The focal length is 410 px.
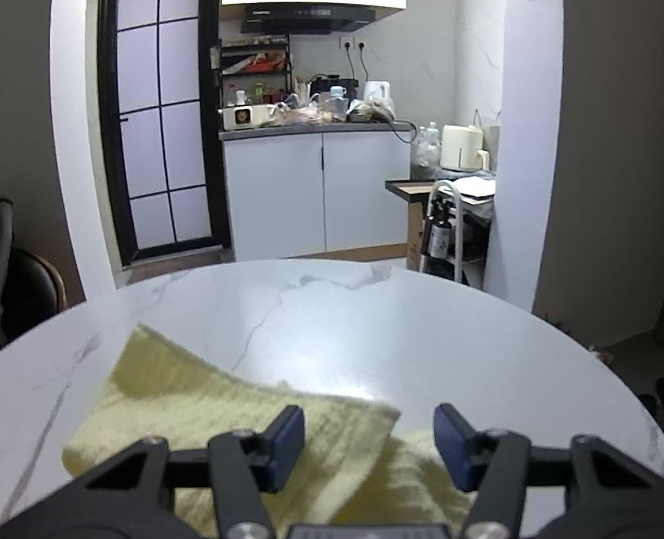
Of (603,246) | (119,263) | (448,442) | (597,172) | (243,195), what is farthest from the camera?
(119,263)

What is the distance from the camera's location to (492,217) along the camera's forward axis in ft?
4.12

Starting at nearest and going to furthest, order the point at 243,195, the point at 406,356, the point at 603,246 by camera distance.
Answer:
1. the point at 406,356
2. the point at 603,246
3. the point at 243,195

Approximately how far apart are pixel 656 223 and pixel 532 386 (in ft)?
4.77

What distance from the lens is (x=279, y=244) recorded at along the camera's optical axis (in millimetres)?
2156

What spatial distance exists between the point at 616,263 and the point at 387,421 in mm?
1420

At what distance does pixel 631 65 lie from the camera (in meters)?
0.89

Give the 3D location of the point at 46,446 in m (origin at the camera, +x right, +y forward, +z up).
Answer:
(-0.194, 0.203, -0.109)

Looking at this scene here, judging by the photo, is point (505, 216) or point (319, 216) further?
point (319, 216)

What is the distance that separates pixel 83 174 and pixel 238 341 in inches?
30.12

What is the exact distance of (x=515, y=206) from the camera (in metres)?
1.14

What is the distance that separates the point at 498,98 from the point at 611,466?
255.6 cm

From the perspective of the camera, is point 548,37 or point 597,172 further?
point 597,172

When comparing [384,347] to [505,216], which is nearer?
[384,347]

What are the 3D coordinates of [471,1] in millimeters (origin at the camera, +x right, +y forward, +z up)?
(864, 2174, 1832)

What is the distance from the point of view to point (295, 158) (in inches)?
78.52

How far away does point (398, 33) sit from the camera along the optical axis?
233.5cm

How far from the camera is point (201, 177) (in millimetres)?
2418

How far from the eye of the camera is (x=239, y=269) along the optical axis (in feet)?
1.51

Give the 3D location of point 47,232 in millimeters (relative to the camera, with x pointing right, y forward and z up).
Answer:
(-576, 673, 92)

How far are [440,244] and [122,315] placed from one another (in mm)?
1130

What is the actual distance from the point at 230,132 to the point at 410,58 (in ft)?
4.44

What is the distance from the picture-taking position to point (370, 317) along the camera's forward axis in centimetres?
35.0
